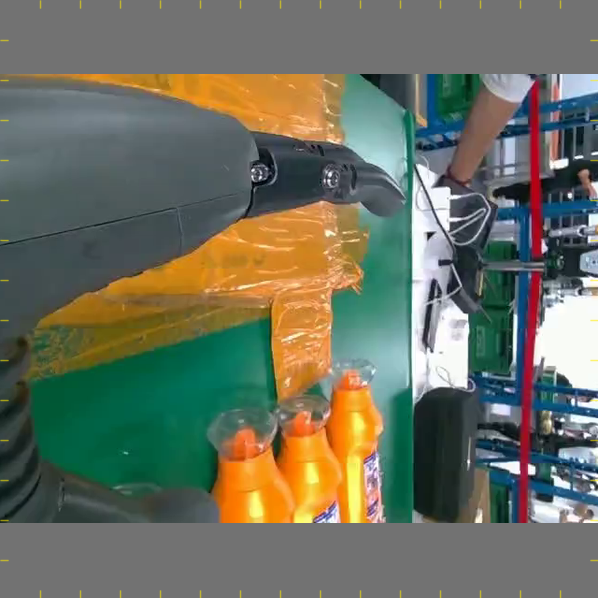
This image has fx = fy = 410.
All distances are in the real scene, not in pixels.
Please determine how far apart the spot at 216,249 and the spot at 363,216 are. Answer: 32.7 cm
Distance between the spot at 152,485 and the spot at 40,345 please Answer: 14.8 cm
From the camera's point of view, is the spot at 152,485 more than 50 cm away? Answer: no
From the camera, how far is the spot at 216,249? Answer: 37.5 cm
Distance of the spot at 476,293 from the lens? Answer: 107.4 cm
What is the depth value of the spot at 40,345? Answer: 25.4 cm
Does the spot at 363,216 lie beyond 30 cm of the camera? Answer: yes
